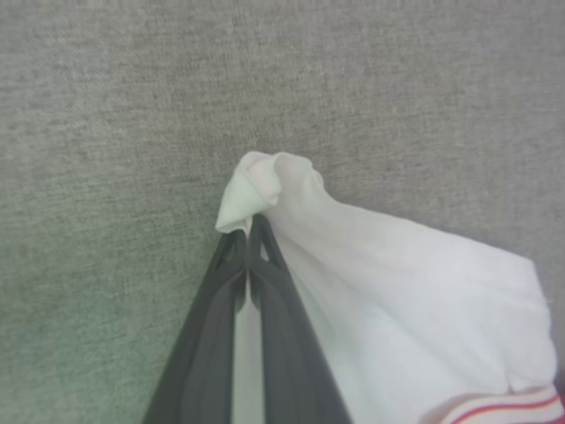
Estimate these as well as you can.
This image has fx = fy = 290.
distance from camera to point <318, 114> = 8.9cm
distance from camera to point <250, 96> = 8.2cm
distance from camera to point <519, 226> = 11.4cm
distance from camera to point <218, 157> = 8.3cm
